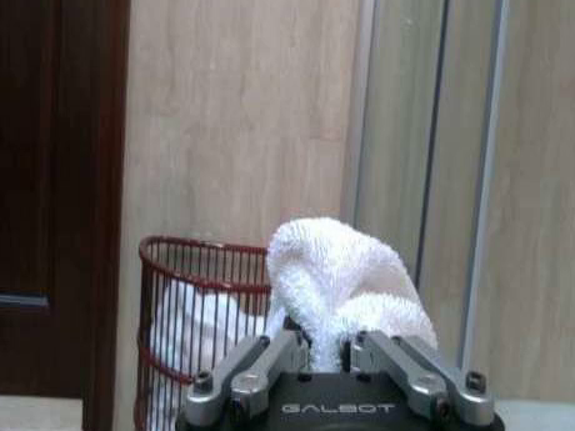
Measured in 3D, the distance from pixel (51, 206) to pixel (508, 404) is 123 centimeters.
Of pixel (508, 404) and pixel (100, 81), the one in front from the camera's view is pixel (100, 81).
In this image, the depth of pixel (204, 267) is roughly 93 centimeters.
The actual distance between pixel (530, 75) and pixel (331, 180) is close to 54 centimeters.
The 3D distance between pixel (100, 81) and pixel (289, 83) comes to 41 centimeters.
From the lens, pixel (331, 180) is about 95 centimeters away.
